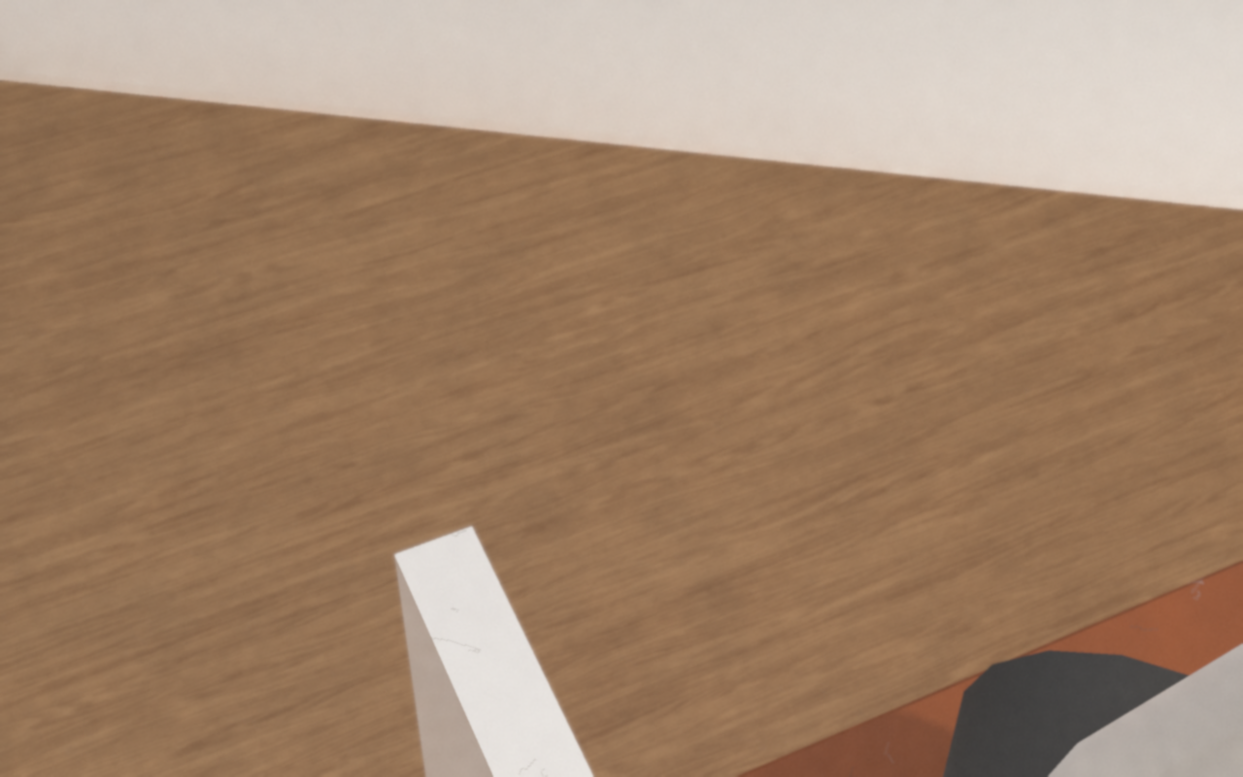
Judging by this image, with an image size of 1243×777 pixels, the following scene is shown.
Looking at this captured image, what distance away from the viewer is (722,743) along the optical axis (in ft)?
4.513

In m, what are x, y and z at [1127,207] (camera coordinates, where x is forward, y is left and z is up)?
(1.767, -0.528, 0.189)

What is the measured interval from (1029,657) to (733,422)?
3.669ft

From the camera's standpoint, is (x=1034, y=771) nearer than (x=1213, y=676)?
No

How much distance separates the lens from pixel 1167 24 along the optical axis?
213 mm

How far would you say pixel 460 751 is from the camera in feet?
1.347

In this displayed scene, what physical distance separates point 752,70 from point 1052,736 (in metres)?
0.257

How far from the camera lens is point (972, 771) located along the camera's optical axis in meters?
0.449

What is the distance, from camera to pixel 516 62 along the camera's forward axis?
25.5 cm

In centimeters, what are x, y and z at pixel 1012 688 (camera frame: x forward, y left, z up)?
(45.8, -10.6, -8.1)

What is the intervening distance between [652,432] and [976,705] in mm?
1103

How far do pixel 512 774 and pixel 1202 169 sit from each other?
0.211 metres

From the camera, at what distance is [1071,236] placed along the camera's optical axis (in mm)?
1738

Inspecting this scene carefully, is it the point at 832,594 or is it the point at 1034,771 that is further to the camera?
the point at 832,594

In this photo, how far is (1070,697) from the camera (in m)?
0.444

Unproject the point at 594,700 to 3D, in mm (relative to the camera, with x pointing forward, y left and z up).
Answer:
(1396, 22, -257)

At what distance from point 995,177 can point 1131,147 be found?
0.026 metres

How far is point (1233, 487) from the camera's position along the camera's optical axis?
154.9 centimetres

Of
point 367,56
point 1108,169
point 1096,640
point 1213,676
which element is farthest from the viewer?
point 1096,640

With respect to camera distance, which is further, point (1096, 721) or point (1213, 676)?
point (1096, 721)

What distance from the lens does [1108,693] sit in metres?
0.440

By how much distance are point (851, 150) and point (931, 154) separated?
0.040 ft

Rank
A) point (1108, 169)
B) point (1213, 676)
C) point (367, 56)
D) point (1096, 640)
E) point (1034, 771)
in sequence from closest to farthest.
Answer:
point (1108, 169), point (367, 56), point (1213, 676), point (1034, 771), point (1096, 640)
